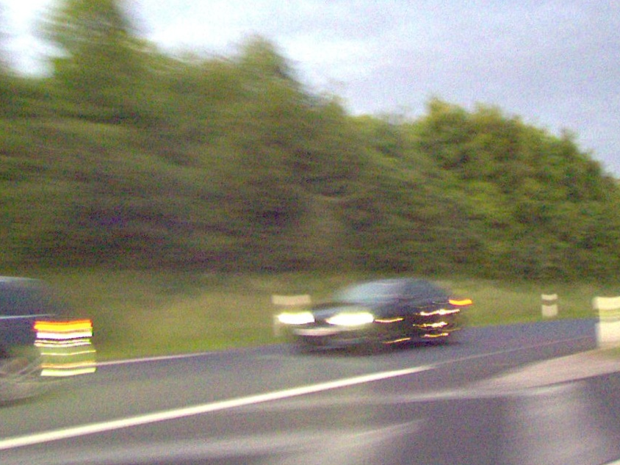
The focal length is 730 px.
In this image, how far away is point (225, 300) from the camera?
67.0 feet

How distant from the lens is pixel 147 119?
23.9m

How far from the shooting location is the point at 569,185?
177 ft

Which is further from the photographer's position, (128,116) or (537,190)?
(537,190)

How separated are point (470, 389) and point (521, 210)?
109 ft

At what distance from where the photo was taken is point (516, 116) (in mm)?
42819

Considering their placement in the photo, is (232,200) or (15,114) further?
(232,200)

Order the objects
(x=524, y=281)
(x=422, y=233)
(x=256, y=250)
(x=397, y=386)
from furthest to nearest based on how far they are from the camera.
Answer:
(x=524, y=281) → (x=422, y=233) → (x=256, y=250) → (x=397, y=386)

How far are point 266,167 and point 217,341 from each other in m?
10.1

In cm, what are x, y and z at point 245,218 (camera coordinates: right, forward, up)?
(-216, 2422, 44)

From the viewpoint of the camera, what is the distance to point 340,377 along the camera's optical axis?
34.2 feet

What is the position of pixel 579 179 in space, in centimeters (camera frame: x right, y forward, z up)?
(1888, 5422, 355)

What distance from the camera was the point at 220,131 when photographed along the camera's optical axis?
25363 millimetres

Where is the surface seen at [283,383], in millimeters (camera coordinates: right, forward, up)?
(-355, 9716, -1940)

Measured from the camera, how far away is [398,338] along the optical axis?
566 inches

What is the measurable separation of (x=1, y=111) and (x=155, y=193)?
4.96m

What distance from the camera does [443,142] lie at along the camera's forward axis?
43015 mm

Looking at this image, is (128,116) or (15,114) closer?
(15,114)

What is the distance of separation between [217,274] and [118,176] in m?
4.66

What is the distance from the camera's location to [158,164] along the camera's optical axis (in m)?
22.2

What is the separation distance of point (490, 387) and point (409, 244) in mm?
23113

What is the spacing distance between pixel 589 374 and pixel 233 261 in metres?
14.3

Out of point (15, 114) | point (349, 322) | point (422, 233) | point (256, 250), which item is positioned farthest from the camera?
point (422, 233)
